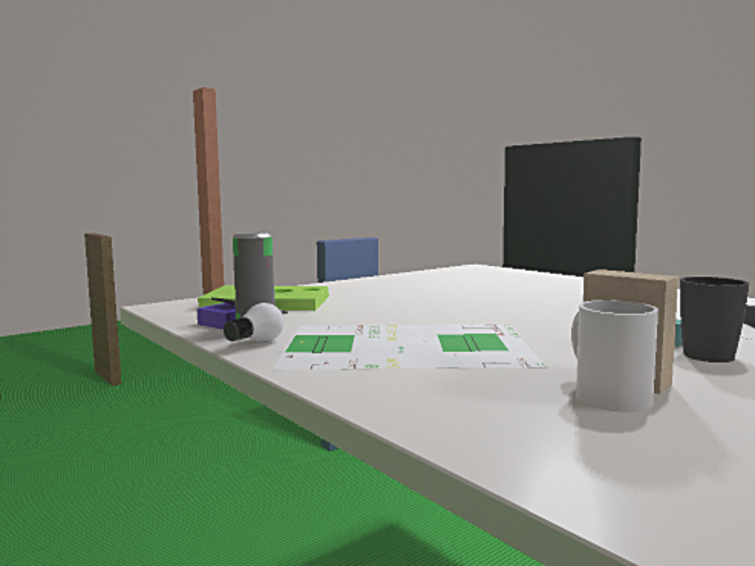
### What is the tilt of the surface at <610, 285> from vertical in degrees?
1

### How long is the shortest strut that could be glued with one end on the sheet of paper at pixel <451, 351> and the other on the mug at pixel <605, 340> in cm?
5

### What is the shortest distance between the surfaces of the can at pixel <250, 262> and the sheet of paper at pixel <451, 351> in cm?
3

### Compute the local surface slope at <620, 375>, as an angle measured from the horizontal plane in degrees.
90

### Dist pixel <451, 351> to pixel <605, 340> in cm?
23

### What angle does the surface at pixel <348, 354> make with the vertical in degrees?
90

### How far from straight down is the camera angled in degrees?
81

